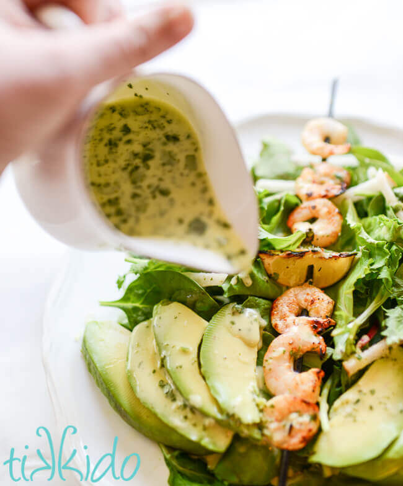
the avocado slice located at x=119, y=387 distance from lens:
45 cm
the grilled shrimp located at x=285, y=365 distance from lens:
44 cm
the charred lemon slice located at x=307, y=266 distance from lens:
48 cm
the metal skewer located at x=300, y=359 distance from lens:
45 cm
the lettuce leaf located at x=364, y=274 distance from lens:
46 cm
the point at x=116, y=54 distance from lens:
34 cm
